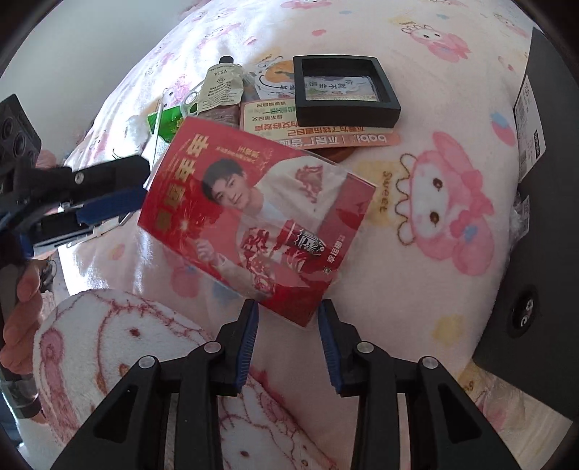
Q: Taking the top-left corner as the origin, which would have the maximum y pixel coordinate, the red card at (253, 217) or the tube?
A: The red card
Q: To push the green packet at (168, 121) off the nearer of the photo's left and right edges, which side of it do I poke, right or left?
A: Right
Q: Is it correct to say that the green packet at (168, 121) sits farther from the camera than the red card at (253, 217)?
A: Yes
